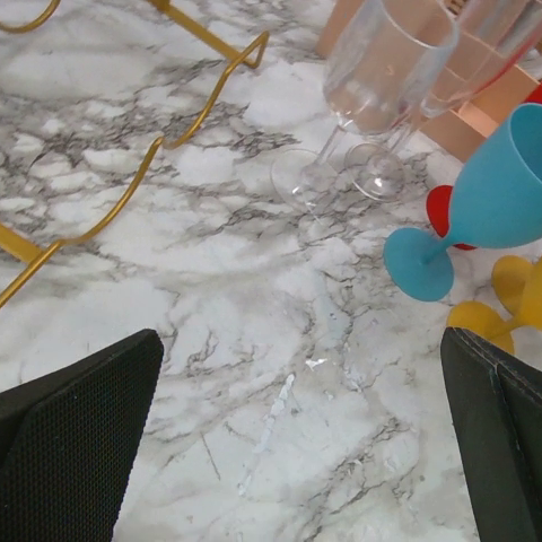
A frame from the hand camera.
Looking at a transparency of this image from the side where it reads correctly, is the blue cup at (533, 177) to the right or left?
Right.
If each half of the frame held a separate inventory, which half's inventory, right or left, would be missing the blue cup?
Left.
